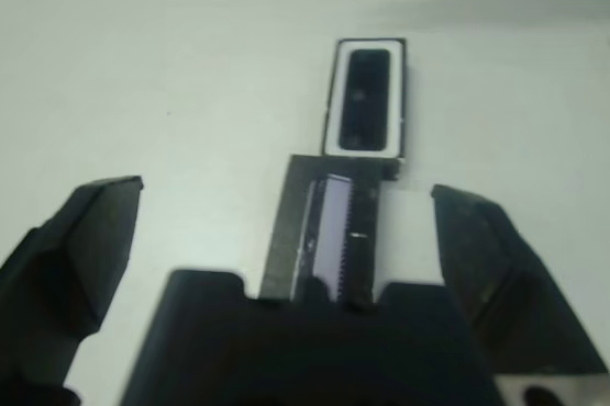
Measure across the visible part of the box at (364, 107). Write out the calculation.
Actual span ≈ 4.8 cm
Edge pixels: (328, 107), (405, 109)
Apparent span = sqrt((405 - 328)^2 + (109 - 107)^2) = 77 px
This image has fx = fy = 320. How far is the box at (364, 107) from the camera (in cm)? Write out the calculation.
Distance from the camera = focal length * actual span / apparent span = 320 * 4.8 / 77 = 19.9 cm
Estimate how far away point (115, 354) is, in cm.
18.1
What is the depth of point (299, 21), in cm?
29.2
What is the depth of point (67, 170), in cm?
24.9
